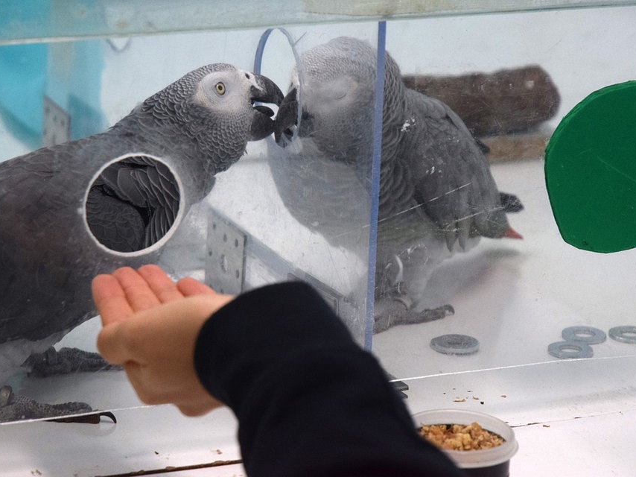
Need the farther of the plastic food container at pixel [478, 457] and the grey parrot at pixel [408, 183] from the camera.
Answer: grey parrot
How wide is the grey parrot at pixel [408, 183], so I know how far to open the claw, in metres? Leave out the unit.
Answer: 0.11
